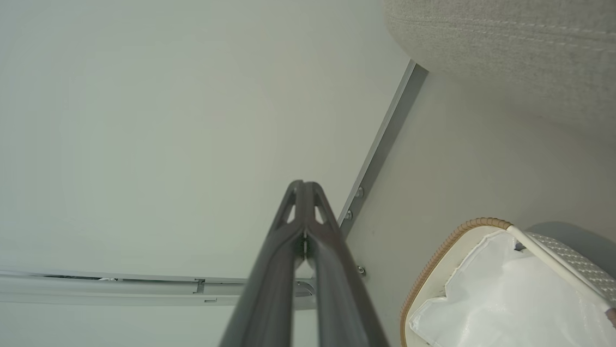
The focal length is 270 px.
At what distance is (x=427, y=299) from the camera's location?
503 millimetres

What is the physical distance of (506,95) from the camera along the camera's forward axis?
250 mm

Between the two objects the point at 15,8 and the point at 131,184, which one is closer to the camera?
the point at 15,8

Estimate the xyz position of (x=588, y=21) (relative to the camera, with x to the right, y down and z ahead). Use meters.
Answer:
(0.151, -0.082, 0.146)

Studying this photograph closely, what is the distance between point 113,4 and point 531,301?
34.10 inches

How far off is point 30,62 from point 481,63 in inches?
29.68

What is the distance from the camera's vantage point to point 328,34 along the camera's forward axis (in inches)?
25.46

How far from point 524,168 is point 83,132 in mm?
895

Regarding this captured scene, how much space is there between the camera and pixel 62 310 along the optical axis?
0.684 m

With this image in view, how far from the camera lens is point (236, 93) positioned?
65.8 cm

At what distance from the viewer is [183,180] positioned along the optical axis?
2.375ft

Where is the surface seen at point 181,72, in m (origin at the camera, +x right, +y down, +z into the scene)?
(-0.284, -0.227, 0.601)

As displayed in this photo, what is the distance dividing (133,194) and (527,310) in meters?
0.866

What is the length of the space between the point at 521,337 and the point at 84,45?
920 millimetres

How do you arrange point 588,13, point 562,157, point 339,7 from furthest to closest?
point 339,7 → point 562,157 → point 588,13

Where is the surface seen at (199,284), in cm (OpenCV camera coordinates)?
(-39.0, 39.9, 92.7)

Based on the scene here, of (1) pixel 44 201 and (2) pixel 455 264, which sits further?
(1) pixel 44 201

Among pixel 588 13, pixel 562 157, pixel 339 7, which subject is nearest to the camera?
pixel 588 13

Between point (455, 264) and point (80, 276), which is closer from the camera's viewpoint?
point (455, 264)

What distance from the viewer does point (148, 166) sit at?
67.8 cm

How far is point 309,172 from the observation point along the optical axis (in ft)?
2.668

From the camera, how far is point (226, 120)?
26.81 inches

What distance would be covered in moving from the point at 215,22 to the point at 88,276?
83.3cm
